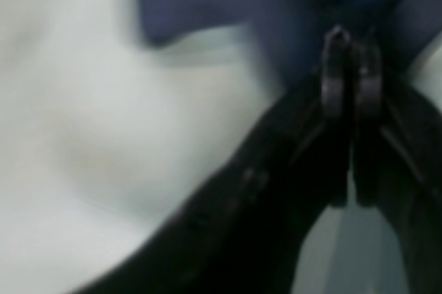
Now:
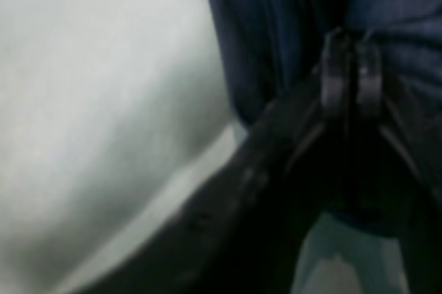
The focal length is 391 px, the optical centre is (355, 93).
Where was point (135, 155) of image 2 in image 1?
[1, 32]
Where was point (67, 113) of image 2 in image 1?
out of view
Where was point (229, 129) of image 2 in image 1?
[67, 2]
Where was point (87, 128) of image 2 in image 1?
out of view
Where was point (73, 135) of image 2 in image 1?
out of view
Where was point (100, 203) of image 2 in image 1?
out of view
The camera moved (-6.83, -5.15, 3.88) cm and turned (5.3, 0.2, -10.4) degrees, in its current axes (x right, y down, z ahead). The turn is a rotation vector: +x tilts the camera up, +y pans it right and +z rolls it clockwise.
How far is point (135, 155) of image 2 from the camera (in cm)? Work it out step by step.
Same point in image 1: (1, 32)
Lens distortion: too large to triangulate
Depth by eye ≈ 11.1 cm
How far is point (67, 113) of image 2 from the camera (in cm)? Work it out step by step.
Same point in image 1: out of view, so can't triangulate
Depth by eye ≈ 10.9 cm
